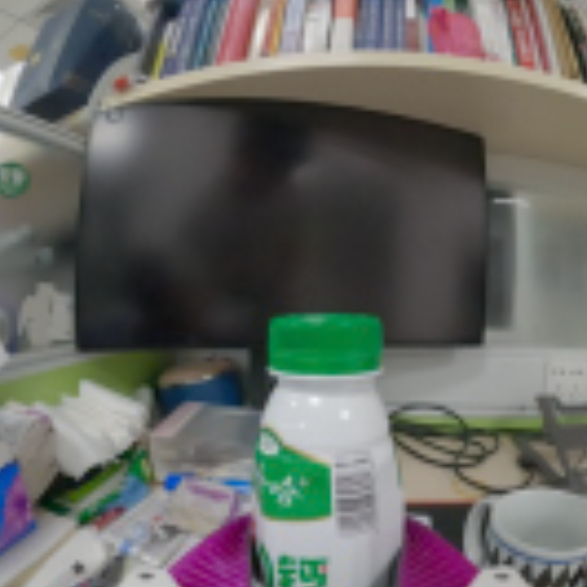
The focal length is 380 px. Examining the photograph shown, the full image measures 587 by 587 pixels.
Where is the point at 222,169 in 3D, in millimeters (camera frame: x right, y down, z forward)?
(-90, -158, 466)

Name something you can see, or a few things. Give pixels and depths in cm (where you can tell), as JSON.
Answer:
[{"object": "shelf", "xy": [399, 81], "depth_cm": 39.7}, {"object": "bottle", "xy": [324, 509], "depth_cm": 9.1}, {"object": "big dark monitor", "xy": [284, 227], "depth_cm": 47.7}, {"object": "white mug", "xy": [545, 545]}, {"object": "green cap", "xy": [328, 346], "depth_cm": 10.1}]

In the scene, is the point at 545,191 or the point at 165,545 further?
the point at 545,191

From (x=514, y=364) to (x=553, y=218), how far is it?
10.43 inches

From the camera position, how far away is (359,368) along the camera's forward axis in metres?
0.102

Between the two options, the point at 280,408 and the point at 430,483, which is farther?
the point at 430,483

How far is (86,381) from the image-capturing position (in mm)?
423

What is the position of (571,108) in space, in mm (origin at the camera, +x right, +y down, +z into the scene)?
(335, -257, 343)

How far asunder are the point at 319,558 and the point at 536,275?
61.6 cm

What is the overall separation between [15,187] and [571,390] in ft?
2.809

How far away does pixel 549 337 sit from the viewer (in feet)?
1.778

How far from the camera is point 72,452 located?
1.013 feet

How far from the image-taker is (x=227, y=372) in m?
0.575

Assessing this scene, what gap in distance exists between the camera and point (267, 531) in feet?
0.318

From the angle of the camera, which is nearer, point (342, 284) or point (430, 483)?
point (430, 483)

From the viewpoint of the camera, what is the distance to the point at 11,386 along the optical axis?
33.5 centimetres

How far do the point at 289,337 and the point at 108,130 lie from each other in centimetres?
48.6

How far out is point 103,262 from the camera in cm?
44.8
